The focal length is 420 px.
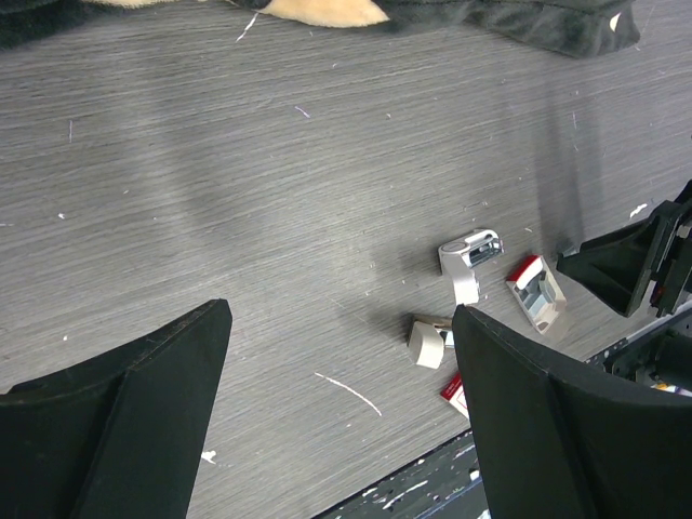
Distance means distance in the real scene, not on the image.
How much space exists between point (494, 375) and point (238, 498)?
0.947 ft

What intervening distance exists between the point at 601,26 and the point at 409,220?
23.5cm

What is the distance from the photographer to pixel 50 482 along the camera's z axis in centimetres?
6.2

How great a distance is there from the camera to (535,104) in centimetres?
37.8

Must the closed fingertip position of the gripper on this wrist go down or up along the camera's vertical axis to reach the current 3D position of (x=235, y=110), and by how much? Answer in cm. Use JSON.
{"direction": "up", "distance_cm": 11.3}

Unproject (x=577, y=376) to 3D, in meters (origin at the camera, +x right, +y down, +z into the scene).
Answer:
(0.045, 0.022, 0.081)

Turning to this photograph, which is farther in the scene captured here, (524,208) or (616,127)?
(616,127)

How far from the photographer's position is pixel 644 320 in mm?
520

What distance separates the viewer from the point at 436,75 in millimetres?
329

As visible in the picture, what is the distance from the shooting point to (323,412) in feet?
1.115

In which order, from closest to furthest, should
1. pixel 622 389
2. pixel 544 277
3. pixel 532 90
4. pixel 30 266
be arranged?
pixel 622 389, pixel 30 266, pixel 532 90, pixel 544 277

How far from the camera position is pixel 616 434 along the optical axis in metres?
0.060

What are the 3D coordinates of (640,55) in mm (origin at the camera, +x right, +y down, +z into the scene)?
(300, -210, 427)

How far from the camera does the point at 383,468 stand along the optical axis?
37.8cm

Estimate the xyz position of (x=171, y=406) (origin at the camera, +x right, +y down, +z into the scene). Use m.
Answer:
(-0.041, 0.034, 0.099)

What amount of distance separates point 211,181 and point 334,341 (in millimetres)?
150

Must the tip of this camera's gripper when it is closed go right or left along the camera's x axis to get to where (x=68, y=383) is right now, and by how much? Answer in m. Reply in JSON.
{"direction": "left", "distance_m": 0.047}

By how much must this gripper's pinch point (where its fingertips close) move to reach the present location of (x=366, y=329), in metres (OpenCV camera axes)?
(0.018, 0.038, 0.193)

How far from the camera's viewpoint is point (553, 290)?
426mm

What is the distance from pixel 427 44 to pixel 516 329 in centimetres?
27.5

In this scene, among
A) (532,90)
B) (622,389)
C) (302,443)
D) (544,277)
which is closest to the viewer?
(622,389)

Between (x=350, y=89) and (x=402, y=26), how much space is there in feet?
0.189

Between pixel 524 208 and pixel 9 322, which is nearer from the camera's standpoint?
pixel 9 322

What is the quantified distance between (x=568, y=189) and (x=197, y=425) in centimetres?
41.4

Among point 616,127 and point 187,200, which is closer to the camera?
point 187,200

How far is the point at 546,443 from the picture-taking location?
80 mm

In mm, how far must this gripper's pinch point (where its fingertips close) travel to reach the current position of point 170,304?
167
